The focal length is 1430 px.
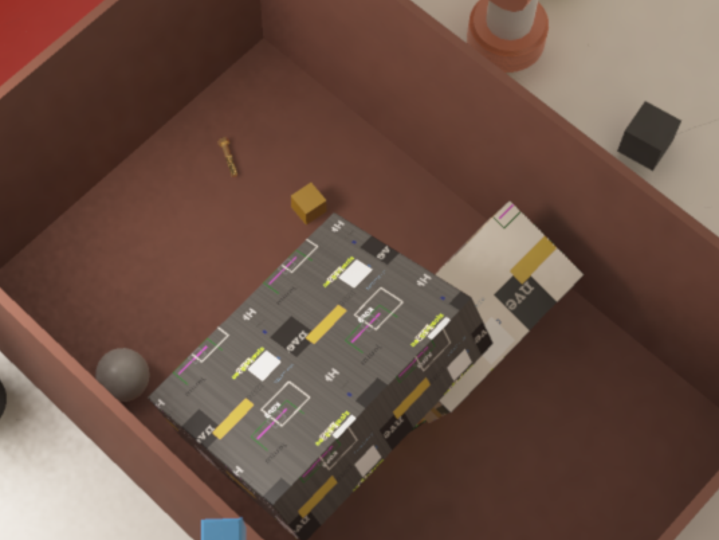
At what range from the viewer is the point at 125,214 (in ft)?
4.272

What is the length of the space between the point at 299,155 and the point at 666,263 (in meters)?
0.373

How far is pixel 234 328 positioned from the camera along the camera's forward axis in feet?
3.599

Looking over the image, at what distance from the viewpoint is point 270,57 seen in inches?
54.16

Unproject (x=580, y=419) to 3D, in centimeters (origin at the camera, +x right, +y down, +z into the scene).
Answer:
(18.9, 12.8, 122.6)

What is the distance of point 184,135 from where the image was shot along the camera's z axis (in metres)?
1.338

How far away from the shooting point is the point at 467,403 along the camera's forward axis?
123.1 centimetres

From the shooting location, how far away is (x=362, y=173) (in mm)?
1324

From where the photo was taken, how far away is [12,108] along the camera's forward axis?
1.122 meters

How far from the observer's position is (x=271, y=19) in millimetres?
1341

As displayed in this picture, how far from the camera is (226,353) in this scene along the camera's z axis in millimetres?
1084

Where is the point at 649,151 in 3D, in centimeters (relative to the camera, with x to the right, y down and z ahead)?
(26.3, -10.8, 130.9)

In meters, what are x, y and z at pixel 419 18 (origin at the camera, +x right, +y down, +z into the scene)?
(0.047, -0.199, 1.136)
